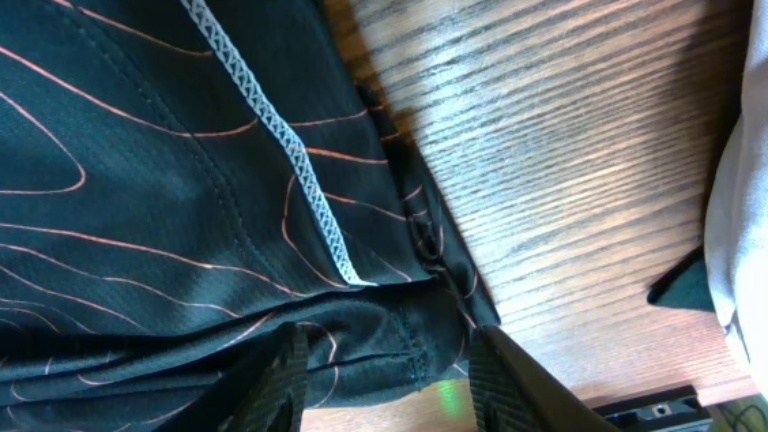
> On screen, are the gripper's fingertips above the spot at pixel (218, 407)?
yes
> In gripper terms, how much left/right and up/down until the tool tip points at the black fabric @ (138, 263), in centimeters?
left 6.3 / up 0.6
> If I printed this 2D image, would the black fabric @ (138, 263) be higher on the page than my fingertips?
yes
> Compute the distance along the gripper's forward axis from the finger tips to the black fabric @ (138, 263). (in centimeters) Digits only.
2.1
